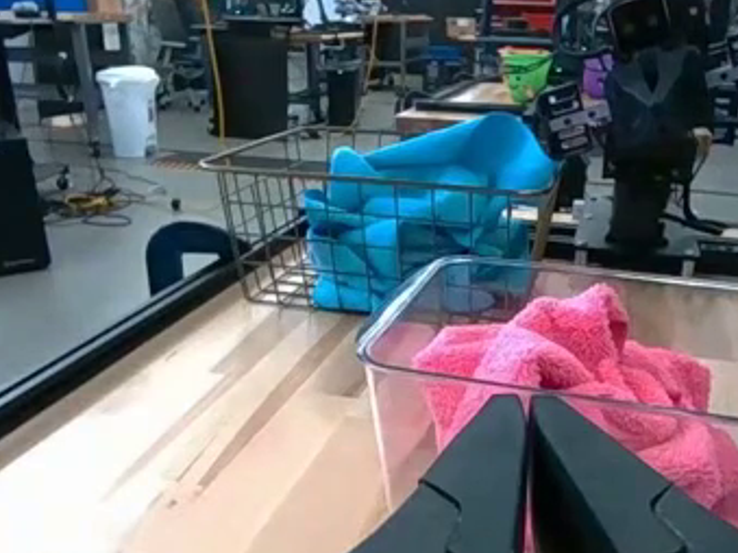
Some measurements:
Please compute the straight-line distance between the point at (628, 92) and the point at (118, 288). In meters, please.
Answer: 2.889 meters
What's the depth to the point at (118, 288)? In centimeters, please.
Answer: 312.6 centimeters
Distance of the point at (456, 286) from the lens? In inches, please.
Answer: 16.6 inches
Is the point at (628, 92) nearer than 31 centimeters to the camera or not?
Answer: No
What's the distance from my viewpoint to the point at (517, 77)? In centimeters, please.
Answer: 206.7 centimeters
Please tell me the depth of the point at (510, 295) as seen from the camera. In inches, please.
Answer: 16.6 inches
